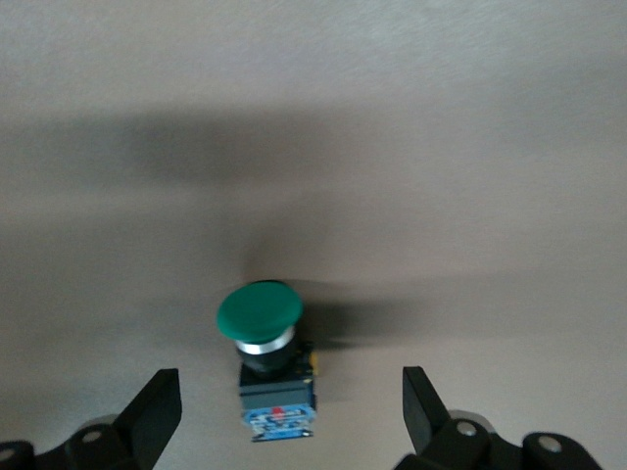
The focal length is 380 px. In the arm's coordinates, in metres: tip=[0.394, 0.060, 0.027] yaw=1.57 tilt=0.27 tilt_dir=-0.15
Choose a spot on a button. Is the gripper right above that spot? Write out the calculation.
Button: at (263, 362)
Spot straight below the gripper: (293, 354)
Gap right in the picture ≈ -0.013 m
Gap up in the picture ≈ 0.000 m
Picture right, in the arm's axes = (cos(yaw), sin(yaw)) = (cos(1.57), sin(1.57)) = (0.001, 1.000)
Picture up, in the arm's axes = (-sin(yaw), cos(yaw)) = (-1.000, 0.001)
Move = gap right * picture right + gap up * picture up = -0.013 * (0.001, 1.000) + 0.000 * (-1.000, 0.001) = (0.000, -0.013) m
Target = tip + move = (0.394, 0.060) + (0.000, -0.013) = (0.394, 0.047) m
Distance to move = sqrt(0.000^2 + (-0.013)^2) = 0.013 m
Lined up (within 0.02 m)? 0.013 < 0.02, so yes
